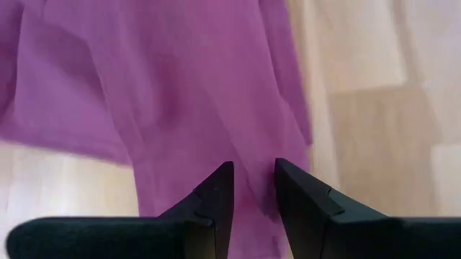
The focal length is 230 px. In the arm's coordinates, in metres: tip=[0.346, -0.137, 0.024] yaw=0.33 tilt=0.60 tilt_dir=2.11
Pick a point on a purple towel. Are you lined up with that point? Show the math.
Purple towel: at (166, 85)
Spot straight below the gripper: (256, 175)
Gap right in the image ≈ -0.059 m
Gap up in the image ≈ 0.060 m
Image right, in the arm's axes = (cos(yaw), sin(yaw)) = (cos(0.33), sin(0.33)) = (0.946, 0.324)
Image up, in the arm's axes = (-sin(yaw), cos(yaw)) = (-0.324, 0.946)
Move = gap right · image right + gap up · image up = -0.059 · (0.946, 0.324) + 0.060 · (-0.324, 0.946) = (-0.075, 0.038) m
Goal = tip + move = (0.346, -0.137) + (-0.075, 0.038) = (0.271, -0.099) m
Length of the move = √((-0.075)² + 0.038²) = 0.084 m
Lined up (within 0.02 m)? 0.084 ≥ 0.02, so no
